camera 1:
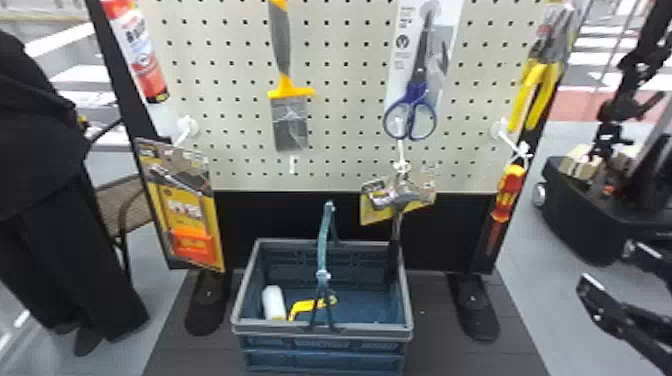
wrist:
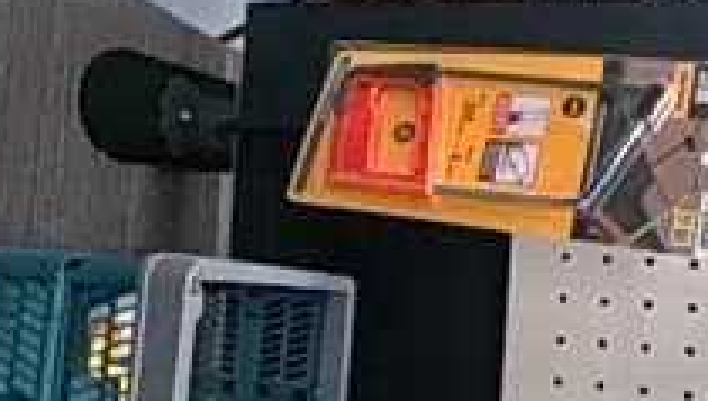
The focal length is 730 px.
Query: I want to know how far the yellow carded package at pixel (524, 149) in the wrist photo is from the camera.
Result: 43.5 centimeters
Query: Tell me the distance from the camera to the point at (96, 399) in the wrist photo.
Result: 40.5 centimeters
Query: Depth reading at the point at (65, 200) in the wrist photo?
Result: 51.4 centimeters
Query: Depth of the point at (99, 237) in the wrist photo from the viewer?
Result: 53.9 centimeters
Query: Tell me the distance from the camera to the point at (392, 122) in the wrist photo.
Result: 48.4 centimeters
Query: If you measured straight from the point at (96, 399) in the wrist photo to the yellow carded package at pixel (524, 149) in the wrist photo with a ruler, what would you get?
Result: 27.7 centimeters
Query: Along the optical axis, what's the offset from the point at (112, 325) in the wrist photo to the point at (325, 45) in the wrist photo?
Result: 13.3 centimeters
